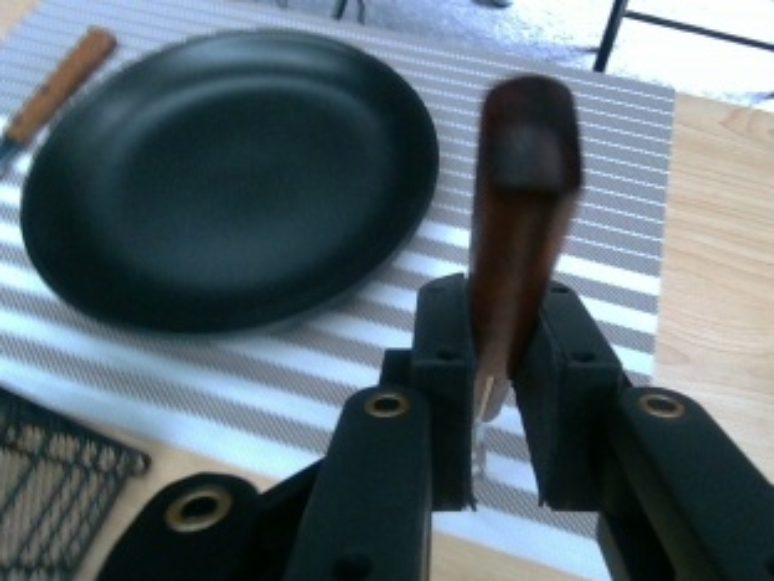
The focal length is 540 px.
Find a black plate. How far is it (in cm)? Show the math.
Location: (229, 189)
Edges: (28, 182), (432, 182)
Apparent size = 432 - 28 = 404 px
Real size ≈ 20.8 cm
Distance from the camera = focal length · real size / apparent size = 540 · 20.8 / 404 = 27.8 cm
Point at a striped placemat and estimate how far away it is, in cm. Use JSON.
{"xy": [236, 398], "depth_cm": 24.9}
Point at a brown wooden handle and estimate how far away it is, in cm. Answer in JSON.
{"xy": [97, 43], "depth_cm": 35.8}
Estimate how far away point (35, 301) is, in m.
0.27
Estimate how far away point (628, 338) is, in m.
0.27
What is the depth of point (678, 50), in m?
1.28
